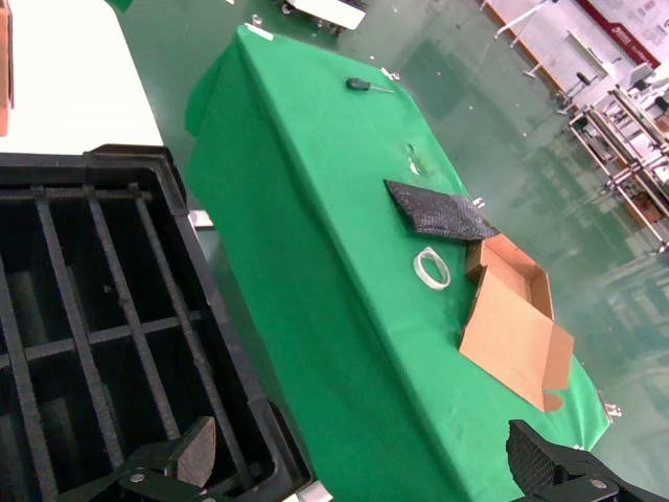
- closer to camera (the point at (454, 131) vs the point at (509, 134)): the point at (454, 131)
- the point at (44, 221) distance from viewpoint: 0.34 meters
- distance the point at (636, 356) to the point at (509, 134): 2.60 meters
- direct distance the point at (183, 384)–the point at (454, 131): 3.77 meters
- the point at (636, 356) camera range: 3.51 meters
